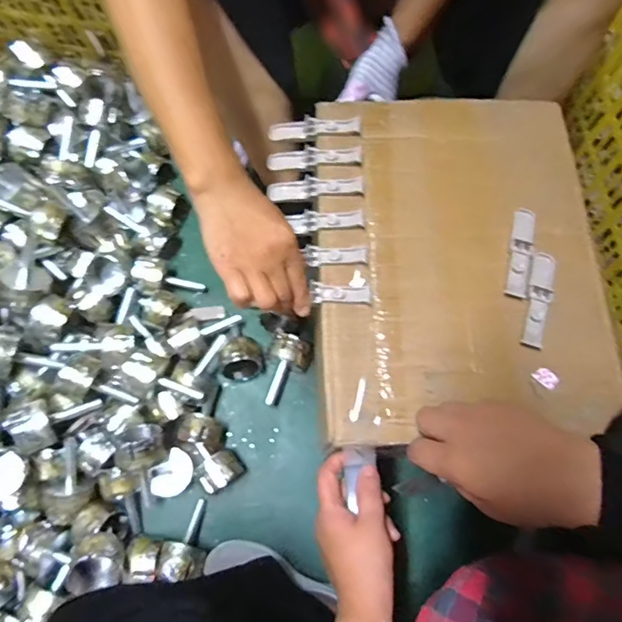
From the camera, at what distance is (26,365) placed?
641 mm

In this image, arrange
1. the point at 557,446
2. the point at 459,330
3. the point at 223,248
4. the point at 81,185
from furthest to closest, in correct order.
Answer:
the point at 81,185 > the point at 459,330 > the point at 223,248 > the point at 557,446

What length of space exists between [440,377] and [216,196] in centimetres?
25.6

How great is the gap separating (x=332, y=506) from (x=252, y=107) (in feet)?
1.537

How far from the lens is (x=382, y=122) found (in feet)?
1.711

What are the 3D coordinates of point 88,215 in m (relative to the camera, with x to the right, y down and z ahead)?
(-0.357, -0.153, 0.753)

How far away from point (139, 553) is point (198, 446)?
150 mm

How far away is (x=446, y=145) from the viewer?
51.7cm

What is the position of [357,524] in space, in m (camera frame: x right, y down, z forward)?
(0.039, 0.180, 0.396)

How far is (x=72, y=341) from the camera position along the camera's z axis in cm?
66.1

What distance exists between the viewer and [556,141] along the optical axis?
514 mm

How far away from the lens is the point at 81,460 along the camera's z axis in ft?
2.122

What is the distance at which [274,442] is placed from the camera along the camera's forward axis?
0.707 meters

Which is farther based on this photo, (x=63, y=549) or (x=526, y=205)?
(x=63, y=549)

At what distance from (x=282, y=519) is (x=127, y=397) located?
281mm

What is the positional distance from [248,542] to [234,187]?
507mm

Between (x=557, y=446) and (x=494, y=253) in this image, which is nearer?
(x=557, y=446)

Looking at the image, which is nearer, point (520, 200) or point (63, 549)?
point (520, 200)

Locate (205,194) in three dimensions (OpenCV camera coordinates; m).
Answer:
(-0.090, -0.099, 0.399)

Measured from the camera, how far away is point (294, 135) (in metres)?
0.523

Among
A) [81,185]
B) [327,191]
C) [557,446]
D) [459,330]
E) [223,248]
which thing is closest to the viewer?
[557,446]

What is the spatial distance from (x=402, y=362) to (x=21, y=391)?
0.527 metres

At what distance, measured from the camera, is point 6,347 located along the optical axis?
0.621m
